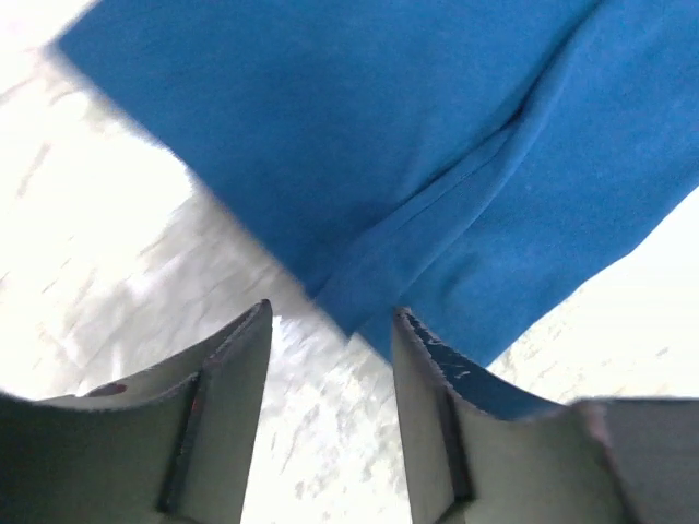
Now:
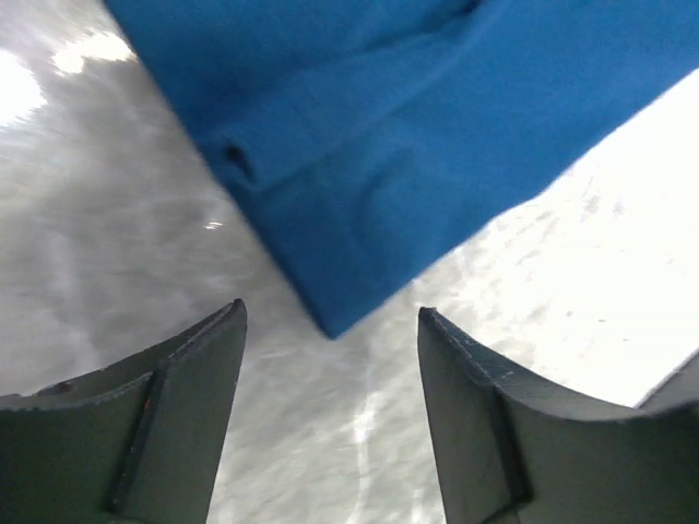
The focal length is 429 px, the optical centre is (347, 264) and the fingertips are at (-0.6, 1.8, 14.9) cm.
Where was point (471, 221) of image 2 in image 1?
[558, 290]
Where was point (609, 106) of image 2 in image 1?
out of view
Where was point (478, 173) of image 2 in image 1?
[556, 250]
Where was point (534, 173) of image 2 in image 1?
[623, 231]
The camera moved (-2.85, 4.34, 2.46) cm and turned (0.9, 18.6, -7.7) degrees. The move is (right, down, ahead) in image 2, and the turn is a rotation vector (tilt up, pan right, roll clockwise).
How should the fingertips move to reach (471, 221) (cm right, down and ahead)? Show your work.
Same point in image 1: (558, 290)
Lens distortion: small
Corrected for the turn = (558, 290) rotated by (-0.9, -18.6, 7.7) degrees = (400, 311)
Parallax in y = 311 - 221 = 90 px
Pixels from centre = 311 - 264 = 47 px
Depth = (focal length * move down - pixels from centre * move ahead) / parallax = (429 * 4.34 - 47 * 2.46) / 90 = (1861.86 - 115.62) / 90 = 1746.24 / 90 = 19.4 cm
Right of the camera = (x - centre x) * depth / focal length = (471 - 347) * 19.4 / 429 = 5.6 cm
Down from the camera = (y - centre y) * depth / focal length = (221 - 264) * 19.4 / 429 = -1.9 cm
Offset = (right, down, depth) - fingertips = (5.6, -1.9, 19.4) - (-0.6, 1.8, 14.9) = (6.2, -3.7, 4.5) cm
Between the fingers? no
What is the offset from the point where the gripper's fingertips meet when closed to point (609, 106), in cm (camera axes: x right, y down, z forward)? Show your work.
Same point in image 1: out of view, so can't triangulate
Depth by eye ~ 20.9 cm
Right of the camera ~ 13.0 cm
Down from the camera ~ -7.8 cm
Offset = (right, down, depth) - fingertips = (13.0, -7.8, 20.9) - (-0.6, 1.8, 14.9) = (13.6, -9.6, 6.0) cm
Between the fingers? no
